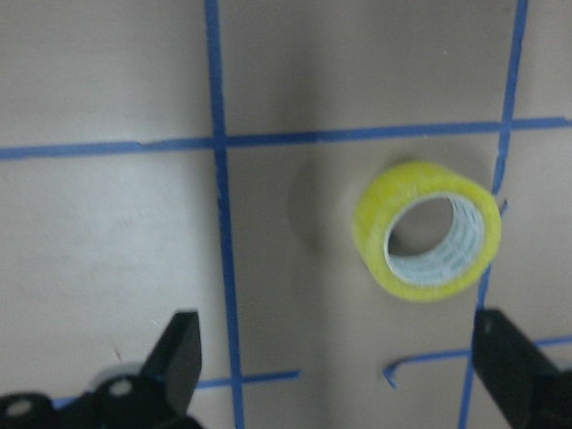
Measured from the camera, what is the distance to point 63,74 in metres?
0.33

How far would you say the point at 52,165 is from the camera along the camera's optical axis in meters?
0.35

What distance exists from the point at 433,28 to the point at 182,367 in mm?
316

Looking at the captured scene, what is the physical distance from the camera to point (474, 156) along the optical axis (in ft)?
1.25

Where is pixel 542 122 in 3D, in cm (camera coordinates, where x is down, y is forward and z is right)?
(-7.8, 37.6, 21.6)

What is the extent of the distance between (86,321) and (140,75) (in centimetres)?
21.2

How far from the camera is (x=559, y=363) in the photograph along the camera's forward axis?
18.55 inches

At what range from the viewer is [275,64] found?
13.36 inches

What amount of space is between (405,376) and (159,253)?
0.886ft

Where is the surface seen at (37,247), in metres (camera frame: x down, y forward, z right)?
(0.026, 0.369, -0.196)

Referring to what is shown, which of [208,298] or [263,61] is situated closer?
[263,61]

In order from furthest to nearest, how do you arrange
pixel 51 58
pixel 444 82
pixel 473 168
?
1. pixel 473 168
2. pixel 444 82
3. pixel 51 58

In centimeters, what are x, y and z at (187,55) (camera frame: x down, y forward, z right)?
(-11.5, 33.0, -7.1)

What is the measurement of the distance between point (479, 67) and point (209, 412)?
39.3 centimetres

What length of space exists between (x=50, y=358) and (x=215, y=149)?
235 mm

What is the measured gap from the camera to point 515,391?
0.11 meters

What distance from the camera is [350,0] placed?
0.33 meters

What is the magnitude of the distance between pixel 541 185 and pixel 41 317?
0.45 m

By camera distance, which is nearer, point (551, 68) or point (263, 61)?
point (263, 61)

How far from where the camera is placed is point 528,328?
17.77 inches

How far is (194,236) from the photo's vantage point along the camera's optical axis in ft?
1.25

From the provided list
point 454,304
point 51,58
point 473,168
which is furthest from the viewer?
point 454,304
